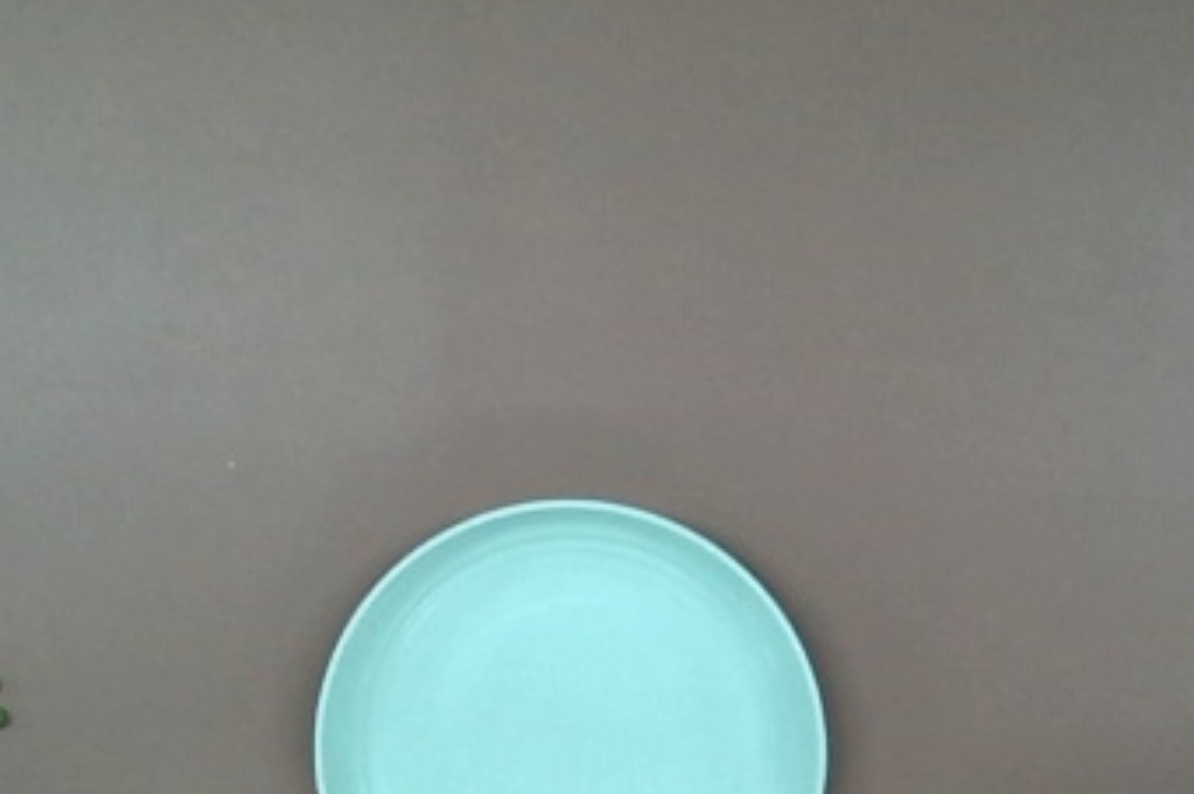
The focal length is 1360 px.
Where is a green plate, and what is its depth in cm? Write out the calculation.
Position in the image: (572, 750)
Endpoints: (313, 753), (828, 753)
Apparent size = 828 - 313 = 515 px
Actual size: about 20.0 cm
Depth = focal length * actual size / apparent size = 1360 * 20.0 / 515 = 52.8 cm
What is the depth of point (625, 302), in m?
0.53
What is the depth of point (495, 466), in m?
0.54
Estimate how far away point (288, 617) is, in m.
0.55
